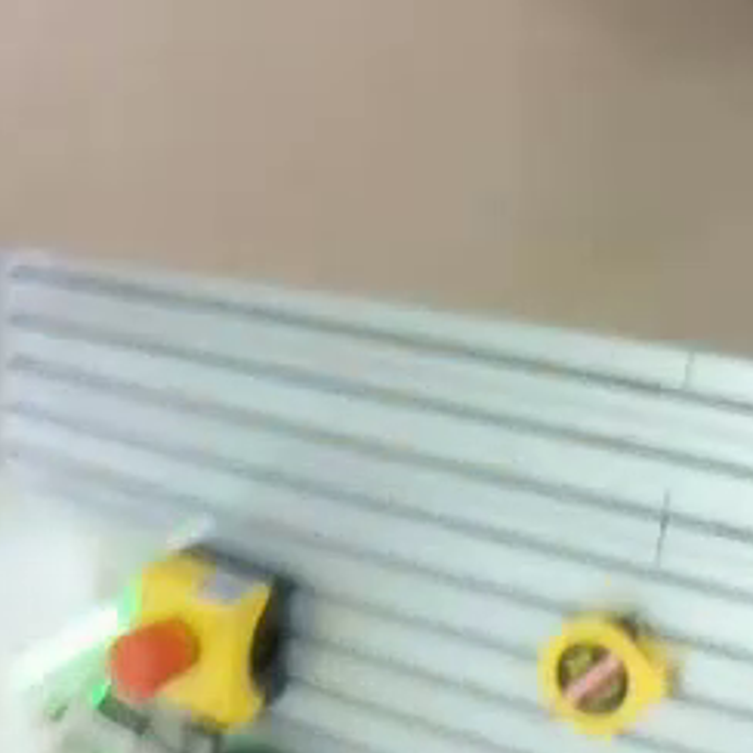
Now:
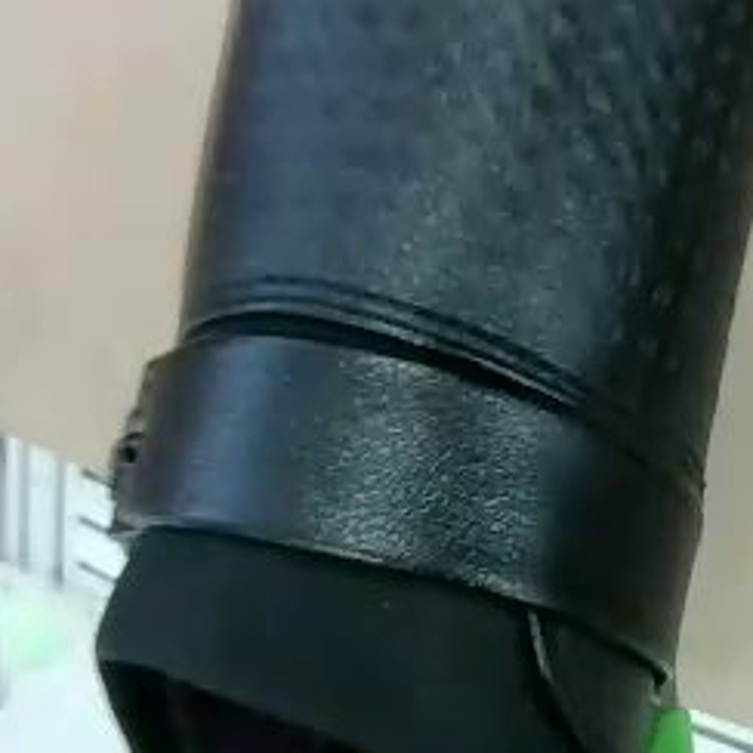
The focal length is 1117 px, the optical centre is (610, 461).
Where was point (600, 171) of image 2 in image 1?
out of view
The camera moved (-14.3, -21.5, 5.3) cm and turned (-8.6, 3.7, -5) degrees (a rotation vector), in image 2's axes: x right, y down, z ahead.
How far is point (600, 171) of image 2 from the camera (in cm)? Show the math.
Match in image 1: out of view, so can't triangulate
Depth by eye ≈ 11.2 cm
